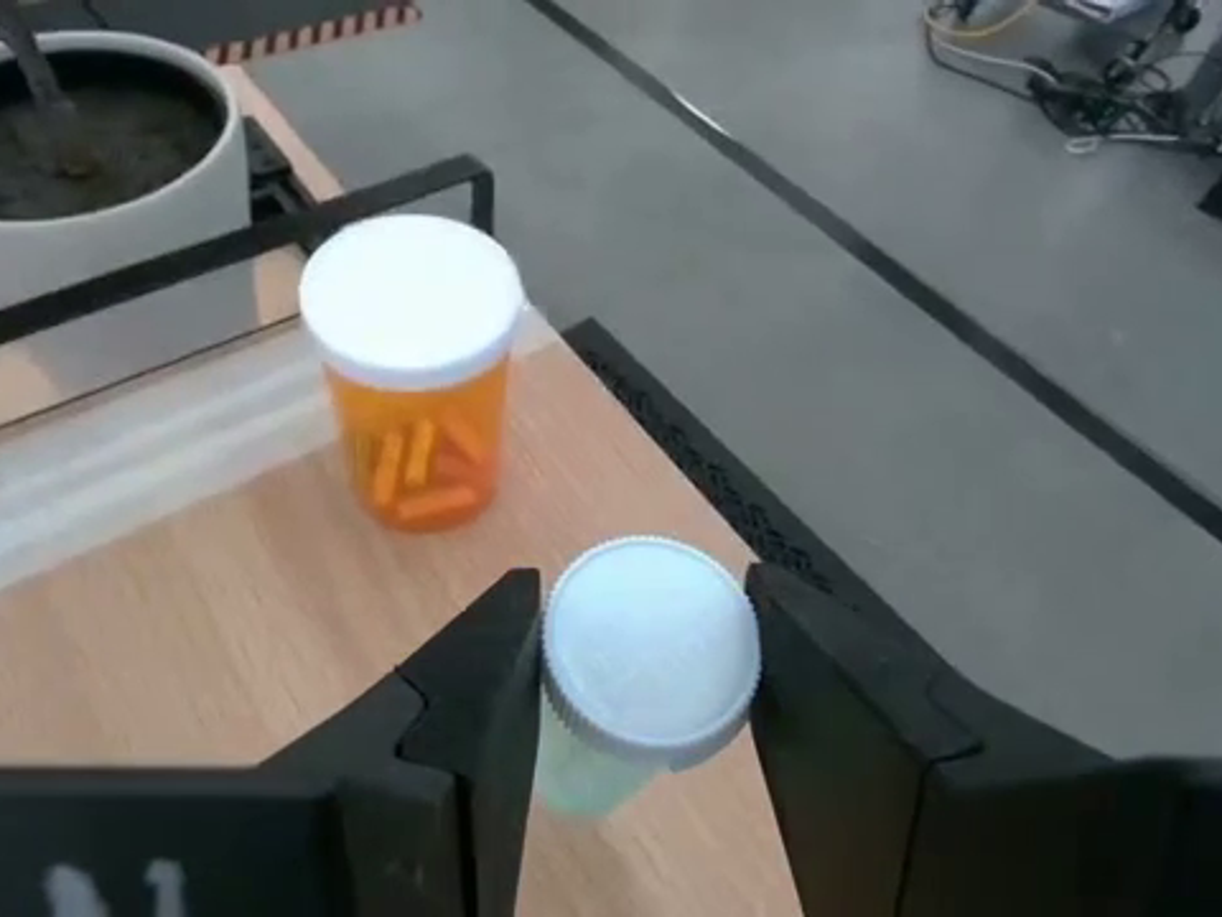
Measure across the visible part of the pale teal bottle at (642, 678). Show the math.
Physical size ≈ 2.4 cm
Edges: (543, 673), (757, 684)
Apparent size = √((757 − 543)² + (684 − 673)²) = 214 px
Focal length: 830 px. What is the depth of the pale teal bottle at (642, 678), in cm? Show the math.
Depth = focal length × physical size ÷ apparent size = 830 × 2.4 ÷ 214 = 9.3 cm
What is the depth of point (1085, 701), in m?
1.254
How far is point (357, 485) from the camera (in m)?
0.201
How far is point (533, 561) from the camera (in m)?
0.203
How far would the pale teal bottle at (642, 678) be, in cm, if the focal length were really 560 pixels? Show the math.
Depth = focal length × physical size ÷ apparent size = 560 × 2.4 ÷ 214 = 6.3 cm
